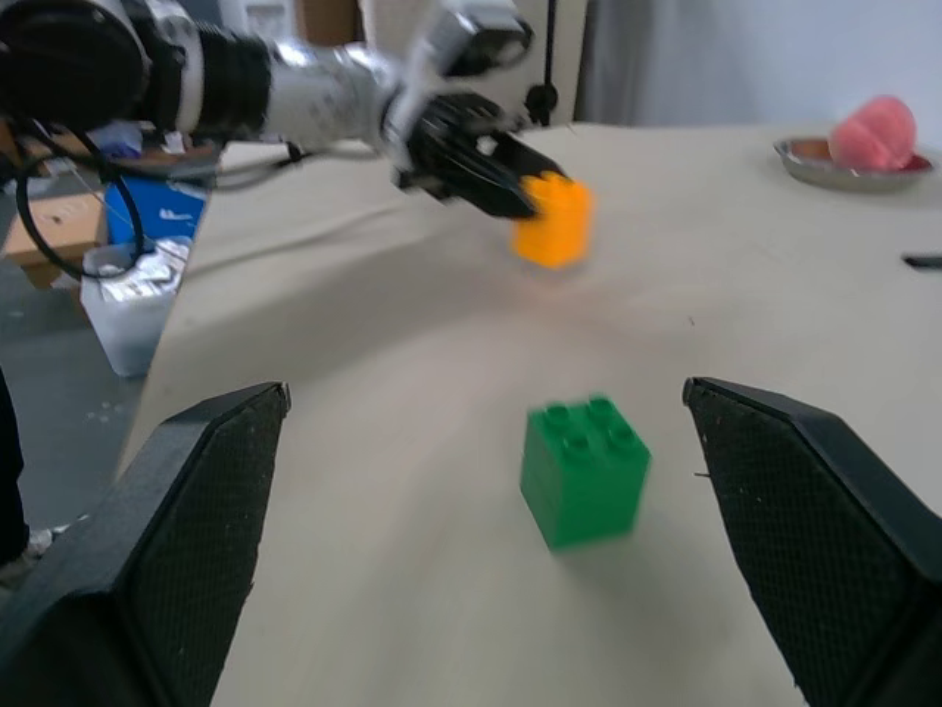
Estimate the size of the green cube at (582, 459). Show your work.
Actual size ≈ 4.9 cm
Edge pixels: (570, 403), (601, 539)
Apparent size = √((601 − 570)² + (539 − 403)²) = 139 px
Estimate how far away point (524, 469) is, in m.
0.22
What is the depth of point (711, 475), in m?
0.10
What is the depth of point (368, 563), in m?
0.20
